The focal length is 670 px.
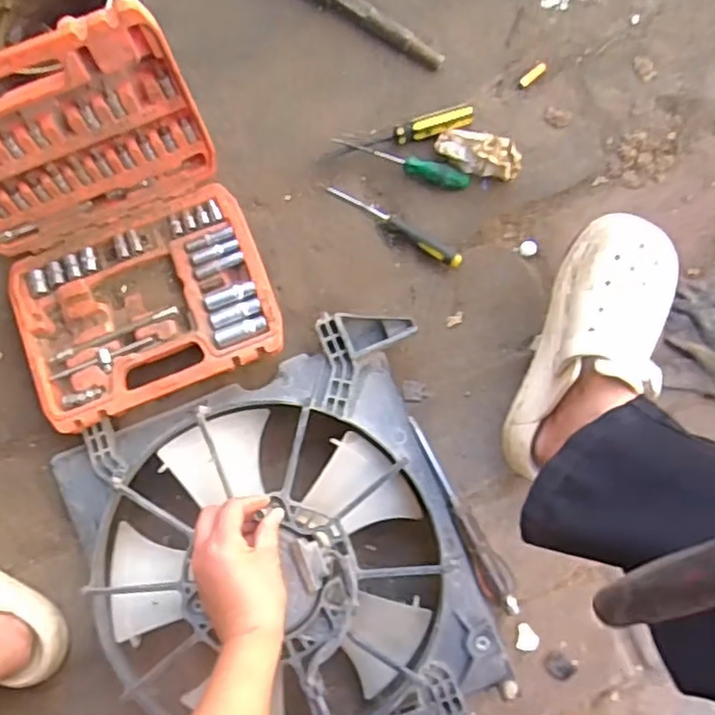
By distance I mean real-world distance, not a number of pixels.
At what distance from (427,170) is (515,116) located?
11.6 centimetres

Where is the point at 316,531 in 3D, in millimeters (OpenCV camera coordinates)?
(-38, 162, 614)

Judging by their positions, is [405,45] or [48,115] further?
[405,45]

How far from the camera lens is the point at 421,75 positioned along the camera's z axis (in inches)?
28.84

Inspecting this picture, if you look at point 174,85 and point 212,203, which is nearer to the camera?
point 174,85

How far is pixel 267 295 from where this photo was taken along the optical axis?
662mm

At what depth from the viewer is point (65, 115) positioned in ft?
1.922

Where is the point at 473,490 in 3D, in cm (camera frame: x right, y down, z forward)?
(12.0, 13.9, 69.5)

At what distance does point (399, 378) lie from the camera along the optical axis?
2.315 feet

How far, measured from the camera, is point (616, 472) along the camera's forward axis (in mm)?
461

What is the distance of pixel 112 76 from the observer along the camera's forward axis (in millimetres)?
573

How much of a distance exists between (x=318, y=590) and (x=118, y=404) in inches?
10.31

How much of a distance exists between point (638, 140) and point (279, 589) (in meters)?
0.590

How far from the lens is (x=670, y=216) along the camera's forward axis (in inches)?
28.83

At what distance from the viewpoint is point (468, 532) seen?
0.672 metres

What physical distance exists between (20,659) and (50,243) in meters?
0.414

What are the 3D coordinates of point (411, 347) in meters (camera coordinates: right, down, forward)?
(0.057, -0.010, 0.709)

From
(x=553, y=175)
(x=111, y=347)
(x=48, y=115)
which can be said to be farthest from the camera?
(x=553, y=175)

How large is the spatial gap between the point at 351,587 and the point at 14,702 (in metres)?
0.390

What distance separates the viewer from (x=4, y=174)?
24.06 inches

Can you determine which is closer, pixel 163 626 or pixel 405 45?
pixel 163 626

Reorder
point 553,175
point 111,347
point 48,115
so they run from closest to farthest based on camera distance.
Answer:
point 48,115 < point 111,347 < point 553,175

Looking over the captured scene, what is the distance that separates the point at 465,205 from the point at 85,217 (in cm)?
39.3
